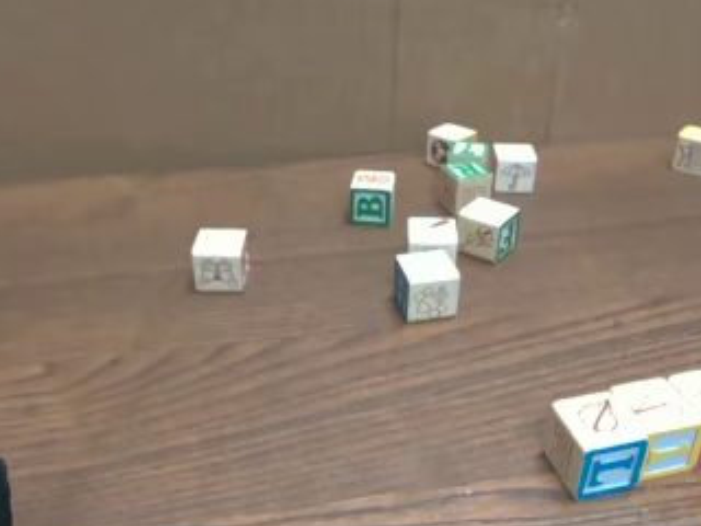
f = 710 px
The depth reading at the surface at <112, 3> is 21 inches.
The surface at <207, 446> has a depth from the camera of 13 inches.
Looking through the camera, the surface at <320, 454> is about 13 inches away.
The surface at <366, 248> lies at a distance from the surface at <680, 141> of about 12 inches.
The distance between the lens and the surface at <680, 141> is 23 inches.
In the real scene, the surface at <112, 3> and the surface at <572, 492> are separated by 19 inches, point to point.
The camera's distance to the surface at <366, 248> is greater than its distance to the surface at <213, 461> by 7 inches.
